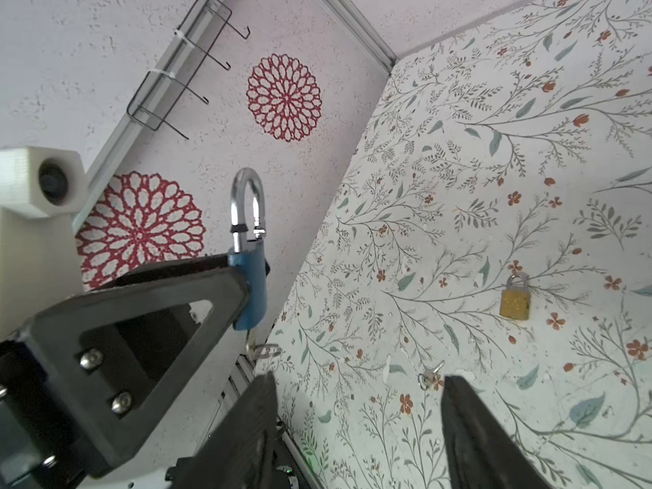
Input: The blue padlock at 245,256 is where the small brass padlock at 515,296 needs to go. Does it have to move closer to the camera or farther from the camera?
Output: closer
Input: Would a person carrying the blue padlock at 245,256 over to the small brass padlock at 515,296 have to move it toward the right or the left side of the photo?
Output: right
